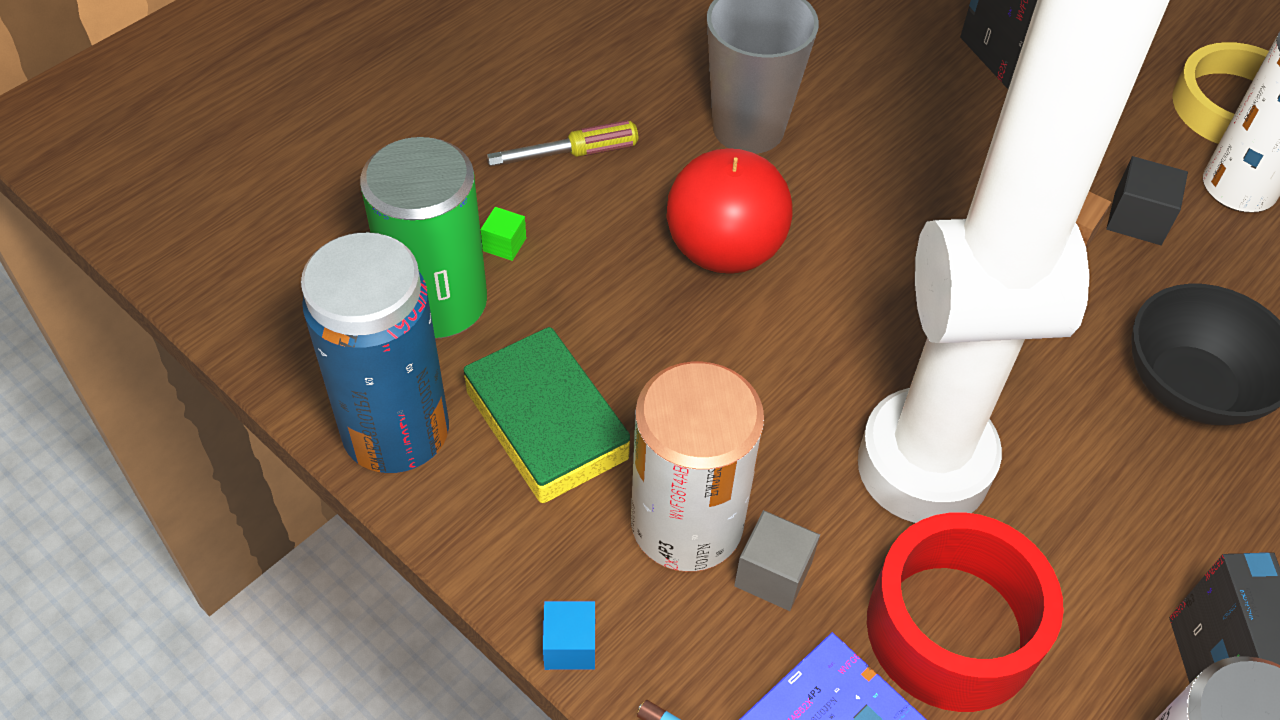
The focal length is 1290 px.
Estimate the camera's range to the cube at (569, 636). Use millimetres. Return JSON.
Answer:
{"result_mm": 687}
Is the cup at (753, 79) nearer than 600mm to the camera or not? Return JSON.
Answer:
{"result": false}
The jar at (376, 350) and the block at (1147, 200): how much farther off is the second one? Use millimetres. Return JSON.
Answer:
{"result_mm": 202}
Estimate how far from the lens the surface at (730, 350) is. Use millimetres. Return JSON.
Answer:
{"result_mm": 835}
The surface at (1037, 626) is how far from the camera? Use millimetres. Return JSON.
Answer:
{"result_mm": 686}
